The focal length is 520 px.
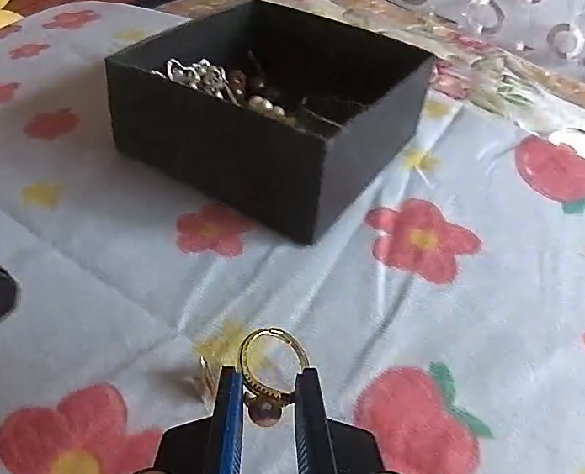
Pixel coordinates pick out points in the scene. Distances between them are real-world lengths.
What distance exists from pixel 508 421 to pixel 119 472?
139mm

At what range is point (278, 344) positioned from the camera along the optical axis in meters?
0.191

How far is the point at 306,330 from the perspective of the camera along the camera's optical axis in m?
0.197

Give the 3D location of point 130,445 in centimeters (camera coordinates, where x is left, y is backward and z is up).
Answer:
(5.3, -15.4, -6.8)

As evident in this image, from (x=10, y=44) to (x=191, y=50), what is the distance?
22.7 cm

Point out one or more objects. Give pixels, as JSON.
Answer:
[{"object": "gold ring", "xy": [269, 357]}]

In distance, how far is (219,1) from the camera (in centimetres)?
116.4

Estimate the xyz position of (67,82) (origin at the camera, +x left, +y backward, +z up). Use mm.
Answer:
(158, -333, 111)

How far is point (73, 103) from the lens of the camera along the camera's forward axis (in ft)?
1.017

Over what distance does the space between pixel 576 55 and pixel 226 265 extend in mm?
2026

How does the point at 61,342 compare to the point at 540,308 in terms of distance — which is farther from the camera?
the point at 540,308

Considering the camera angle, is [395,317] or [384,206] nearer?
[395,317]

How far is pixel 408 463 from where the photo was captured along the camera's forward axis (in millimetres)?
159

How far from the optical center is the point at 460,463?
159mm

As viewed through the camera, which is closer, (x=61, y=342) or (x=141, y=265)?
(x=61, y=342)

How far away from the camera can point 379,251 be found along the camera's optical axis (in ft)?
0.763

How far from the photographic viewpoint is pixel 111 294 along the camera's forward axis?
0.656 feet

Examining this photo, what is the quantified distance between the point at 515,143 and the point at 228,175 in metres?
0.203
